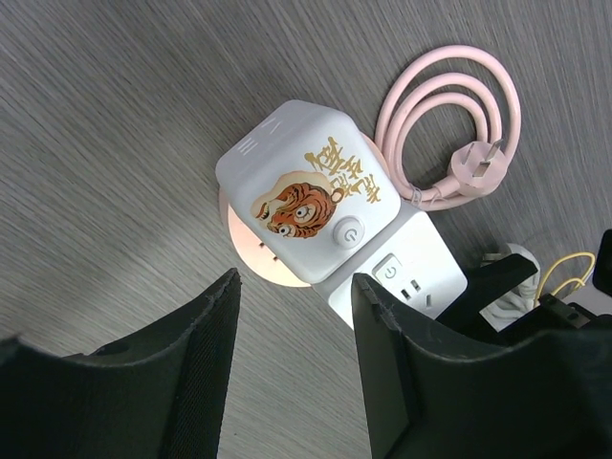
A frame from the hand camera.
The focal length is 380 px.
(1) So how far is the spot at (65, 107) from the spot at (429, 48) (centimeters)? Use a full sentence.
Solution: The estimated distance from the spot at (429, 48) to the spot at (65, 107) is 20.7 centimeters.
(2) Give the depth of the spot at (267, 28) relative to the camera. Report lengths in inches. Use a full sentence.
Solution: The spot at (267, 28) sits 7.7 inches from the camera.
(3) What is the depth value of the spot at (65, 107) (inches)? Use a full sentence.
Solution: Relative to the camera, the spot at (65, 107) sits at a depth of 7.0 inches.
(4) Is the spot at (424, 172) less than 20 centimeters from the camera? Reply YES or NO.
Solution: NO.
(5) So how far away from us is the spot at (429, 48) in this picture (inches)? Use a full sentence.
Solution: The z-distance from the camera to the spot at (429, 48) is 9.1 inches.
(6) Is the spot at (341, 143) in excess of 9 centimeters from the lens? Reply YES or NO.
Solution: YES.
